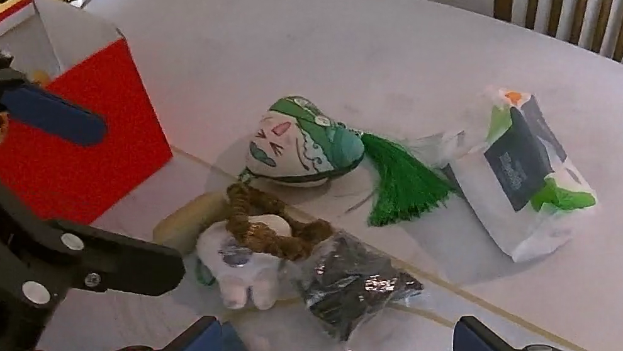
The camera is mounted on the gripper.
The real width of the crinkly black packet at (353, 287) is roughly 4.8 cm.
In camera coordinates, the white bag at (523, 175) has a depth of 24.4 cm.
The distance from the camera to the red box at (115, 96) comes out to 27.2 cm.
